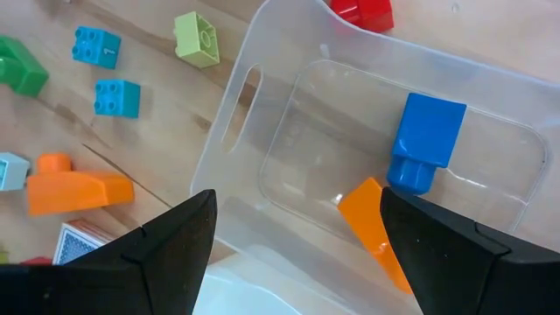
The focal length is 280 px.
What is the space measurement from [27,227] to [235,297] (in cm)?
30.1

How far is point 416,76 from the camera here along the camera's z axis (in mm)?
201

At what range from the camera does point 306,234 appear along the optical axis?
0.22m

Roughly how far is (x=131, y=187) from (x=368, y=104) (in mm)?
226

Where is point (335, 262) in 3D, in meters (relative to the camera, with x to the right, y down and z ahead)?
(0.043, 0.080, 0.218)

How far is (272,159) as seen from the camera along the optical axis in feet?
0.76

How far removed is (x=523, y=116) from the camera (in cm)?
18.3

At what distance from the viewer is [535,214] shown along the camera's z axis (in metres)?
0.18

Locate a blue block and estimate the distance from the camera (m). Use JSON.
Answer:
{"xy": [423, 139], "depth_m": 0.168}

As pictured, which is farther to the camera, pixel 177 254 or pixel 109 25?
pixel 109 25

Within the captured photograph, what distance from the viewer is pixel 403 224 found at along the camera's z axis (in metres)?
0.09

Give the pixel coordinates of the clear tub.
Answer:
[262, 114]

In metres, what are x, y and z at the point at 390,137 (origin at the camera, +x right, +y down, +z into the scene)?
(0.081, -0.014, 0.206)

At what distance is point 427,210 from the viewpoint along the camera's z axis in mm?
83

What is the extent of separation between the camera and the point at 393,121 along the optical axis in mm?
206

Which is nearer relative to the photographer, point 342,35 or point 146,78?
point 342,35

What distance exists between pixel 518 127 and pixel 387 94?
85 millimetres

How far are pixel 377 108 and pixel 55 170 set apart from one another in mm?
297
